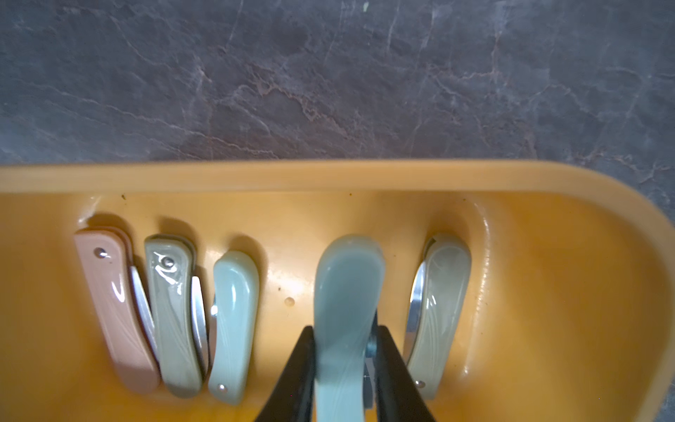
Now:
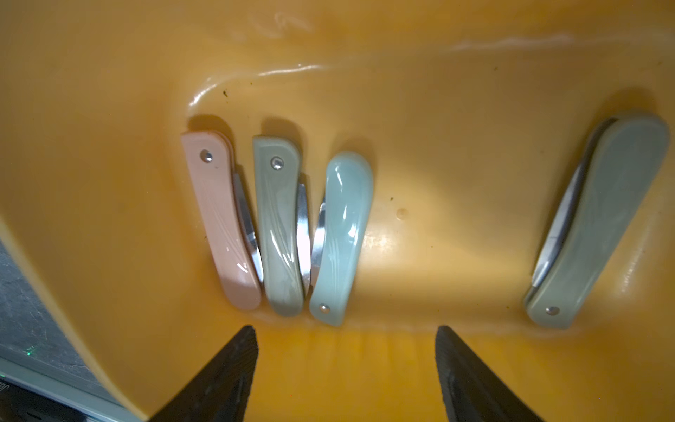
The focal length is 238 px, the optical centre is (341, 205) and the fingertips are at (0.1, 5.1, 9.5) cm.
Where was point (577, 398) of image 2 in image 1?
out of view
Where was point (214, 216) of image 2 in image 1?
[108, 305]
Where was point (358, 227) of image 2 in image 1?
[247, 316]
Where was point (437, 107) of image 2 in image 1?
[309, 219]
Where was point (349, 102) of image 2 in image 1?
[235, 211]
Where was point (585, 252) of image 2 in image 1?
[434, 338]
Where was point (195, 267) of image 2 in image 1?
[89, 353]
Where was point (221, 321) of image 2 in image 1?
[115, 404]
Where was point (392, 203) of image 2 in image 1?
[280, 293]
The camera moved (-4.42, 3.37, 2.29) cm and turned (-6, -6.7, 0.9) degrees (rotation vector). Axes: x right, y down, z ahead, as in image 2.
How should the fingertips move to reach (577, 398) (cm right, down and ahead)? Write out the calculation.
Same point in image 1: out of view, so can't triangulate
Estimated depth ≈ 11.6 cm
Right of the camera ≈ 11.5 cm
Down from the camera ≈ 8.9 cm
Offset = (right, down, depth) − fingertips = (11.5, 8.9, 11.6) − (0.1, 5.1, 9.5) = (11.4, 3.8, 2.1) cm
Would closing now pinch that exact spot? no
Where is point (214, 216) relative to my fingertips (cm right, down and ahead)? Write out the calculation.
Same point in image 1: (108, 305)
Lens distortion: small, but non-square pixels can throw off triangulation
Estimated depth ≈ 12.9 cm
Right of the camera = (x − centre x) × depth ÷ focal length = (214 − 341) × 12.9 ÷ 238 = -6.9 cm
Down from the camera = (y − centre y) × depth ÷ focal length = (216 − 205) × 12.9 ÷ 238 = 0.6 cm
Offset = (right, down, depth) − fingertips = (-6.9, 0.6, 12.9) − (0.1, 5.1, 9.5) = (-7.0, -4.5, 3.4) cm
Would closing now pinch that exact spot? no
